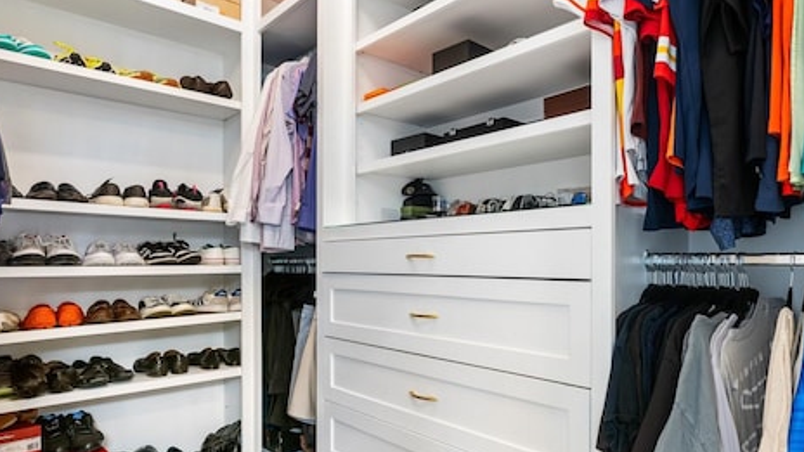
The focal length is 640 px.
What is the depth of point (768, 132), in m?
1.268
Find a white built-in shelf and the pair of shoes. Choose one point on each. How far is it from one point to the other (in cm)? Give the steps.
White built-in shelf: at (103, 392), depth ≈ 230.9 cm
Pair of shoes: at (44, 250), depth ≈ 221.7 cm
Offset across the image ≈ 53.2 cm
Depth offset = 230.9 - 221.7 = 9.2 cm
Straight-line distance = √(offset across the image² + depth offset²) = √(53.2² + 9.2²) = 54.0 cm
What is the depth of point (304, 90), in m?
2.439
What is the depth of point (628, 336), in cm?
145.3
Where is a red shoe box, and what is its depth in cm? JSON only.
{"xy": [9, 445], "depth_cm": 212.9}
